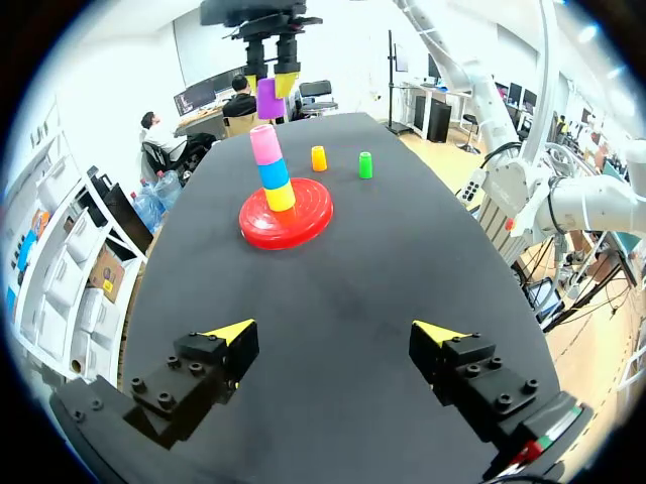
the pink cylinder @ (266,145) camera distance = 26.7 cm
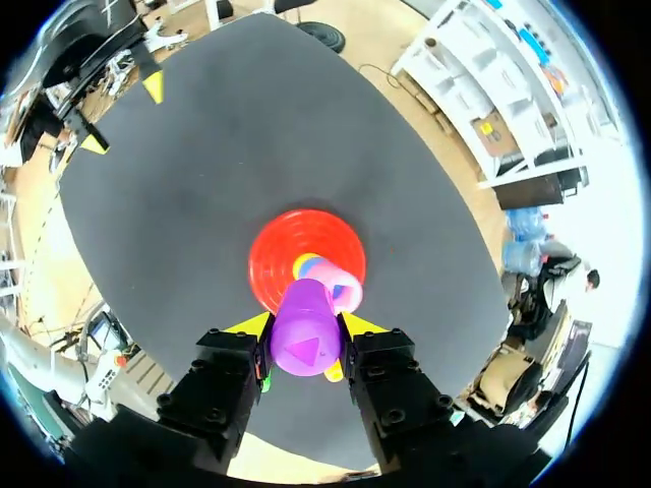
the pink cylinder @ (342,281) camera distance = 15.8 cm
